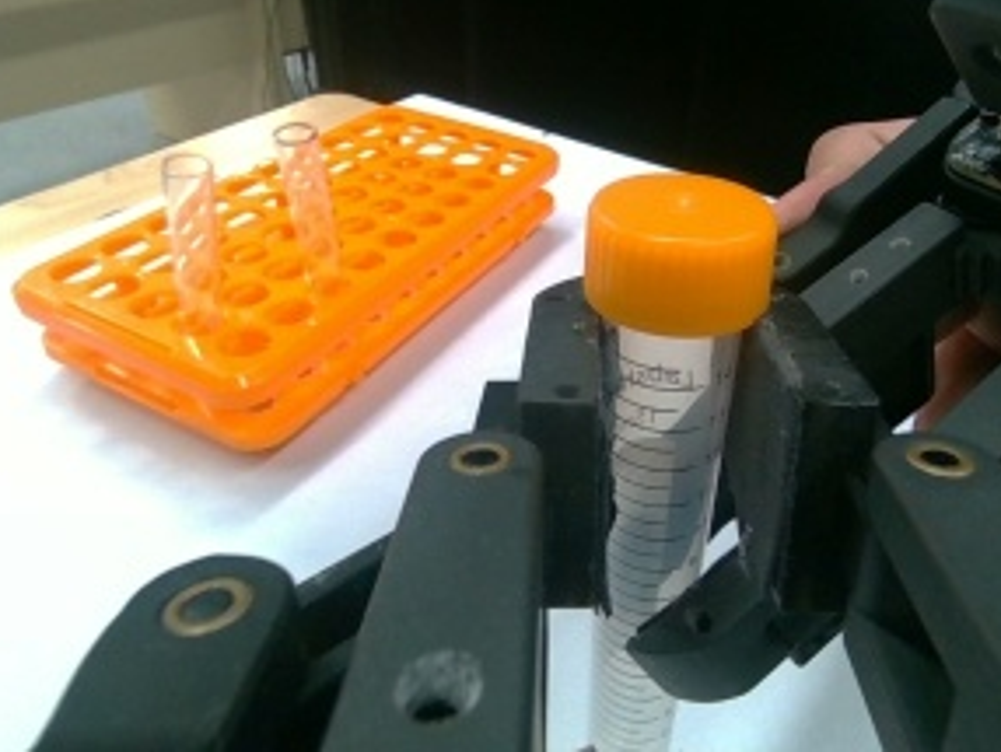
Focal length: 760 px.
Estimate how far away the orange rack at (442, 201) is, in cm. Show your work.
Real size: about 23.6 cm
Opposite edges: (101, 381), (553, 166)
Size in pixels = sqrt((553 - 101)^2 + (381 - 166)^2) = 501 px
Depth = focal length * real size / size in pixels = 760 * 23.6 / 501 = 35.8 cm
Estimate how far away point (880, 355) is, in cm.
13.6
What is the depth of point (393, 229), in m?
0.345
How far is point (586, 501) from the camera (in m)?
0.079
